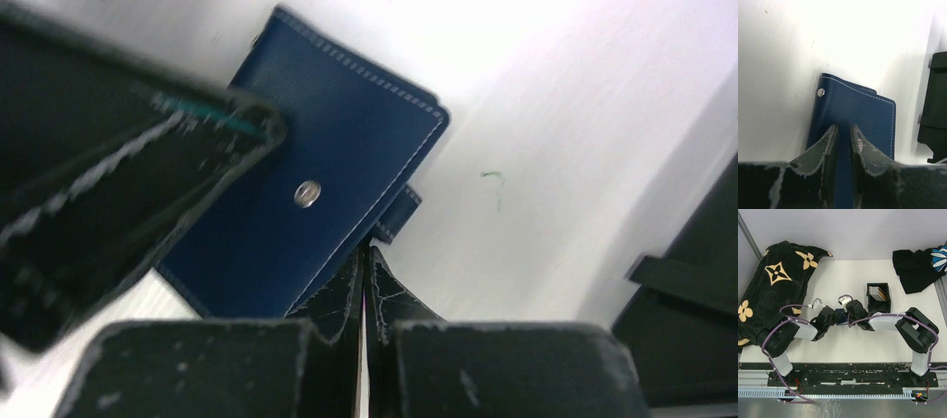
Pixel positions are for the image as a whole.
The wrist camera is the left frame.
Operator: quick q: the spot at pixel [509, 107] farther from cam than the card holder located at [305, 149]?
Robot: Yep
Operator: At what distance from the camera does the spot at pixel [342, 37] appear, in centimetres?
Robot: 15.0 cm
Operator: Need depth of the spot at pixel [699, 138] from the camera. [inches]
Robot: 6.6 in
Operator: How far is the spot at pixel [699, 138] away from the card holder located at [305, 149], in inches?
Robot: 6.9 in
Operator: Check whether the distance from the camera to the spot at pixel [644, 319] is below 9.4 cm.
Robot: Nope
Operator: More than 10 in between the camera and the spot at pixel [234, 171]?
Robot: Nope
